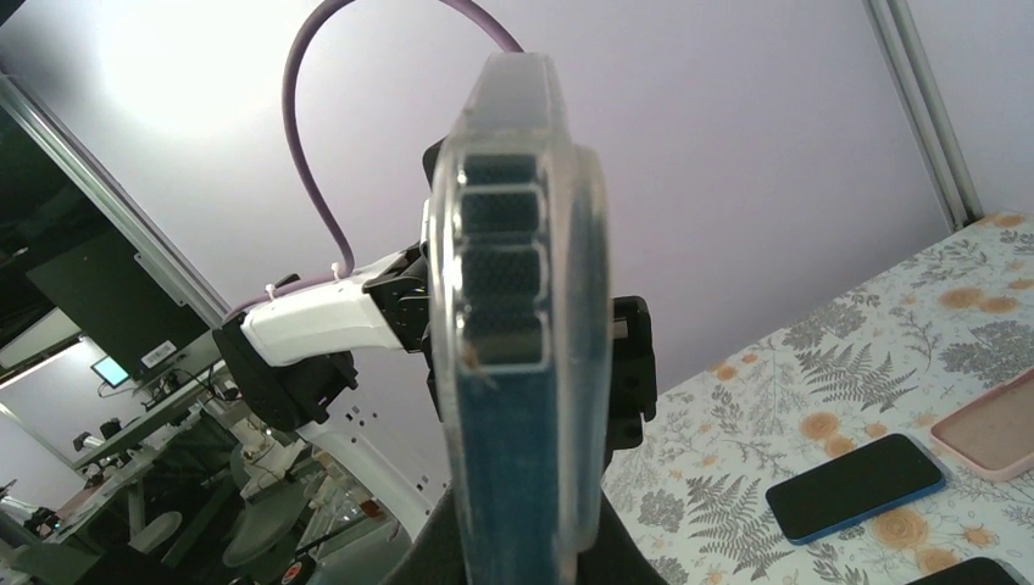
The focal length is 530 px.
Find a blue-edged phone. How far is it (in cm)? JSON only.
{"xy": [860, 488], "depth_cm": 49.2}
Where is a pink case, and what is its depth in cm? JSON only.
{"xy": [994, 427], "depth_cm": 47.3}
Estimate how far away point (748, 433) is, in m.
0.64
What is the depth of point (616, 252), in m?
0.79
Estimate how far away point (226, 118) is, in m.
0.72
